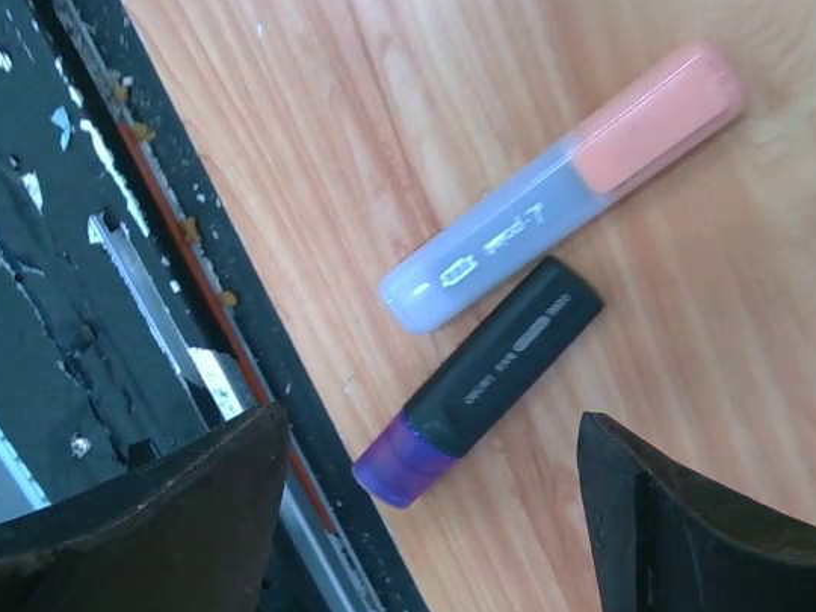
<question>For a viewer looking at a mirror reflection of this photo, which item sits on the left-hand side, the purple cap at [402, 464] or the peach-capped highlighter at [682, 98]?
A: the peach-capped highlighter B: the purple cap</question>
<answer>A</answer>
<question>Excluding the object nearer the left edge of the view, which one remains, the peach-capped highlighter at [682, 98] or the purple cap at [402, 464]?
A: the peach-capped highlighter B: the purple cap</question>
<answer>A</answer>
